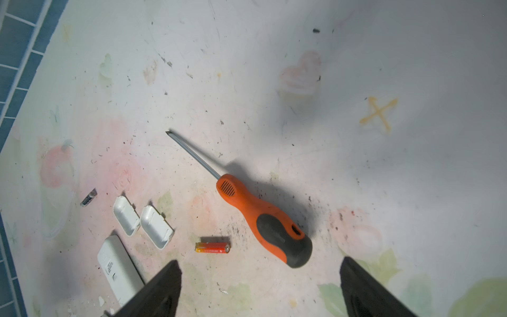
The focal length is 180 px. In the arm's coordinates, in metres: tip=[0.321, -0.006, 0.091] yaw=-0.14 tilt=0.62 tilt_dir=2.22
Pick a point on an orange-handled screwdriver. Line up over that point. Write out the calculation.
Orange-handled screwdriver: pixel (263, 217)
Going straight down, the gripper lands at: (281, 236)
Gap right in the image ≈ -0.016 m
Gap up in the image ≈ 0.010 m
Image right, in the arm's axes = (cos(yaw), sin(yaw)) = (cos(-0.14), sin(-0.14)) = (0.990, -0.140)
Image up, in the arm's axes = (-sin(yaw), cos(yaw)) = (0.140, 0.990)
Move = gap right × image right + gap up × image up = -0.016 × (0.990, -0.140) + 0.010 × (0.140, 0.990) = (-0.014, 0.012) m
New position = tip + move = (0.321, -0.006) + (-0.014, 0.012) = (0.307, 0.006) m
Distance to move = √((-0.014)² + 0.012²) = 0.018 m
Lined up before the move (within 0.02 m)? 0.018 < 0.02, so yes
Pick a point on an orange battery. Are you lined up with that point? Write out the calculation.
Orange battery: pixel (212, 248)
Going straight down, the gripper lands at: (281, 236)
Gap right in the image ≈ -0.086 m
Gap up in the image ≈ -0.038 m
Image right, in the arm's axes = (cos(yaw), sin(yaw)) = (cos(-0.14), sin(-0.14)) = (0.990, -0.140)
Image up, in the arm's axes = (-sin(yaw), cos(yaw)) = (0.140, 0.990)
Move = gap right × image right + gap up × image up = -0.086 × (0.990, -0.140) + (-0.038) × (0.140, 0.990) = (-0.090, -0.026) m
New position = tip + move = (0.321, -0.006) + (-0.090, -0.026) = (0.231, -0.032) m
Distance to move = √((-0.090)² + (-0.026)²) = 0.094 m
Lined up (within 0.02 m)? 0.094 ≥ 0.02, so no
